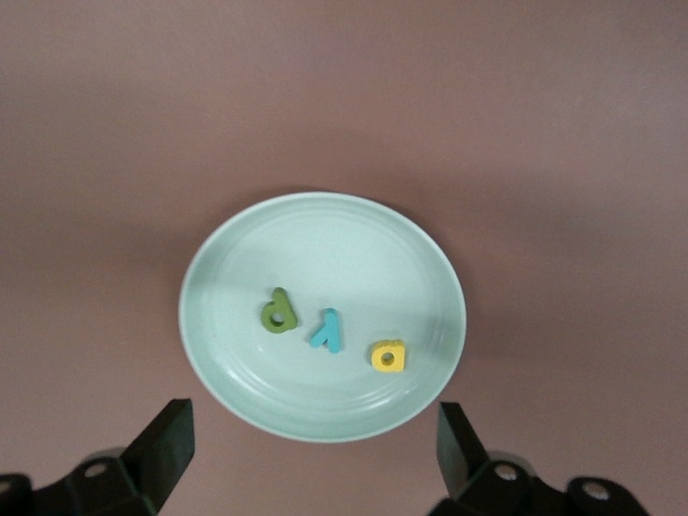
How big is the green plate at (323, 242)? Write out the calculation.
Real size ≈ 19.5 cm
Opposite edges: (178, 317), (466, 317)
Size in the image = 466 - 178 = 288 px
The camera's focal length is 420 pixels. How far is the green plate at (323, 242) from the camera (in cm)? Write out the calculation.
Depth = focal length · real size / size in the image = 420 · 19.5 / 288 = 28.4 cm
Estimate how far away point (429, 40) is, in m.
0.24
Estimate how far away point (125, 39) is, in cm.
24.8
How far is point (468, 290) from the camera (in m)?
0.30
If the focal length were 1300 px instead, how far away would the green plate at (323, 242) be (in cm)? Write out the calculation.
Depth = focal length · real size / size in the image = 1300 · 19.5 / 288 = 88.0 cm
